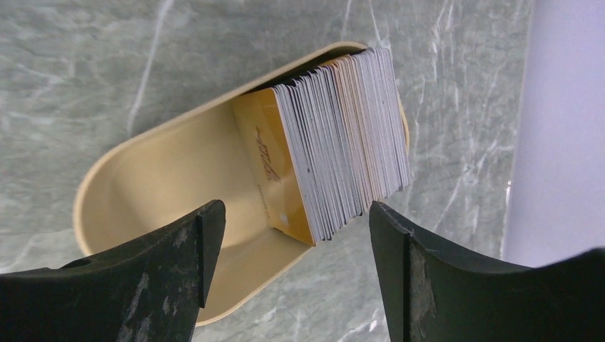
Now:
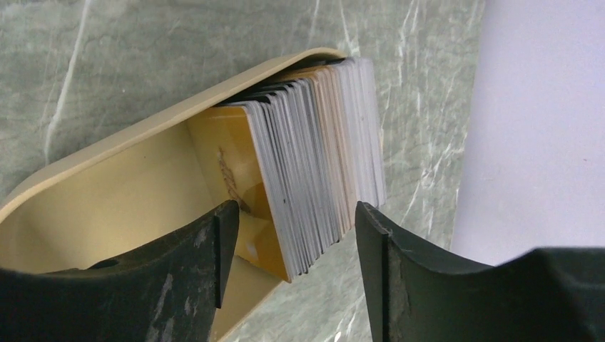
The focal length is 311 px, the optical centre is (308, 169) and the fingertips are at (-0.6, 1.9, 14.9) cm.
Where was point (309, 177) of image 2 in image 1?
[331, 151]
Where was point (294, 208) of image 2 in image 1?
[318, 178]
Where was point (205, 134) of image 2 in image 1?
[246, 116]
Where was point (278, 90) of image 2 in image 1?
[302, 75]
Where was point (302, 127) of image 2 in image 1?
[324, 107]
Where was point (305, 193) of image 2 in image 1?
[328, 165]
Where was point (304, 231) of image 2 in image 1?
[328, 200]
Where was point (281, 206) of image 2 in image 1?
[305, 175]
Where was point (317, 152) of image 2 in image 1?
[338, 129]
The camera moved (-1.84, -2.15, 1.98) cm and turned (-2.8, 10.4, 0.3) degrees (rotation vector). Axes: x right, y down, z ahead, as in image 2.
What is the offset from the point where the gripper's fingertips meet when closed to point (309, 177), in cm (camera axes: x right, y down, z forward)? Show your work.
Same point in image 1: (331, 151)
Lens distortion: small
With the camera's turn undone = (331, 151) rotated by (2.8, -10.4, -0.3) degrees = (274, 136)
Shift in y = 136 - 177 = -41 px
Pixels from centre = 136 - 169 = -33 px
Depth = (focal length * move down - pixels from centre * move ahead) / shift = (311 * (-2.15) - (-33) * 1.98) / (-41) = (-668.65 - (-65.34)) / (-41) = -603.31 / (-41) = 14.7 cm
Right of the camera = (x - centre x) * depth / focal length = (309 - 308) * 14.7 / 311 = 0.0 cm
Down from the camera = (y - centre y) * depth / focal length = (177 - 169) * 14.7 / 311 = 0.4 cm
From the fingertips = (right, down, depth) - fingertips = (0.0, 0.4, 14.7) - (-0.6, 1.9, 14.9) = (0.6, -1.5, -0.2) cm
Is that point where the fingertips would close? maybe
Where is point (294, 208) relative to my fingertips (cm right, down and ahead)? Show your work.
Same point in image 1: (318, 178)
Lens distortion: small
With the camera's turn undone = (318, 178) rotated by (2.8, -10.4, -0.3) degrees = (261, 163)
Shift in y = 163 - 208 = -45 px
Pixels from centre = 163 - 169 = -6 px
Depth = (focal length * move down - pixels from centre * move ahead) / shift = (311 * (-2.15) - (-6) * 1.98) / (-45) = (-668.65 - (-11.88)) / (-45) = -656.77 / (-45) = 14.6 cm
Right of the camera = (x - centre x) * depth / focal length = (294 - 308) * 14.6 / 311 = -0.7 cm
Down from the camera = (y - centre y) * depth / focal length = (208 - 169) * 14.6 / 311 = 1.8 cm
From the fingertips = (right, down, depth) - fingertips = (-0.7, 1.8, 14.6) - (-0.6, 1.9, 14.9) = (-0.1, -0.1, -0.3) cm
Is that point where the fingertips would close? yes
